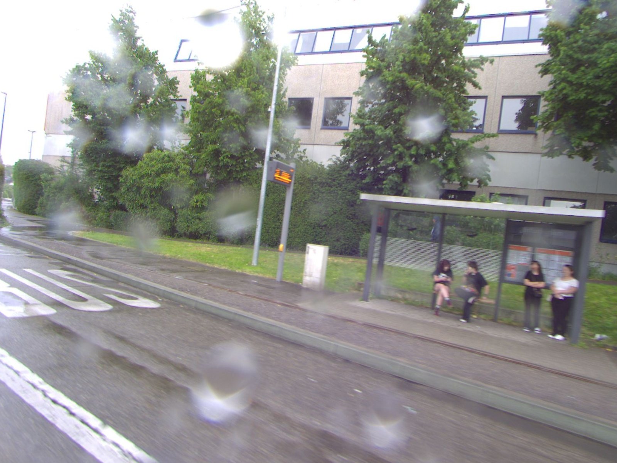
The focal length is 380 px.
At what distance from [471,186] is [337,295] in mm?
12269

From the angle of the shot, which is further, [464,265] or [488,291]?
[464,265]

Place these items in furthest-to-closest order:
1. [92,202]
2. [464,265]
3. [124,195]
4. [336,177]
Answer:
[92,202] → [124,195] → [336,177] → [464,265]

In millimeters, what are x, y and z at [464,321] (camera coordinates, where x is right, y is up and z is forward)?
(3477, -1919, 8201)

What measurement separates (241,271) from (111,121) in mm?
15532

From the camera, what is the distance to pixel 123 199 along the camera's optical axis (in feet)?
75.6

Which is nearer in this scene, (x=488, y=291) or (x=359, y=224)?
(x=488, y=291)

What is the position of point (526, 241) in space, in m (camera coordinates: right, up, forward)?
(4.95, -0.21, 8.35)

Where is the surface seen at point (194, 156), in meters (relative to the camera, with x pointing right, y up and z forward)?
(-6.22, 3.92, 21.45)

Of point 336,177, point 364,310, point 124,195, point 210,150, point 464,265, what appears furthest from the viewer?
point 124,195

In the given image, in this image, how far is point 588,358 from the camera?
6.32 m

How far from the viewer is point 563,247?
7.99m

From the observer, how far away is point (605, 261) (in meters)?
16.2

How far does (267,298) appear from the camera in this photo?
8.41 m

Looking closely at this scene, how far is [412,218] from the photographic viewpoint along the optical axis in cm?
1602

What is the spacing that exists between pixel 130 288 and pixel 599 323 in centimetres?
1050

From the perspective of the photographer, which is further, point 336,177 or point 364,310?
point 336,177

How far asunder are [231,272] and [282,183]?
325 cm

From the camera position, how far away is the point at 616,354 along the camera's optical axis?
683cm

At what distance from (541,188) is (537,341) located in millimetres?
12791

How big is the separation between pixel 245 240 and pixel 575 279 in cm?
1485

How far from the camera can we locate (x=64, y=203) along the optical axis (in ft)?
84.3

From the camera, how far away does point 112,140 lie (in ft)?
75.0
